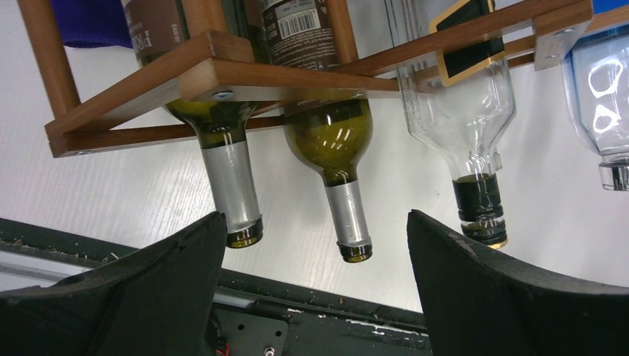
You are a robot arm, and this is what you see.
1. If a horizontal line sweeps down the photo from its top edge, which would it touch first, the label at <153, 18> or the bottle at <459, 101>?
The label
2. In a horizontally mirrored copy of this shot, the label at <153, 18> sits on which side of the bottle at <459, 101>, right or left?
Right
3. After mirroring the image left-to-right, is the rack at <208, 68> on the right or left side?
Right
4. Does the right half of the photo contain less or more of the rack at <208, 68> than the left half?
Less
5. With x increasing rightward in the image, would sorting the list [the bottle at <459, 101>, the label at <153, 18>] by descending x leave it unchanged?
Yes
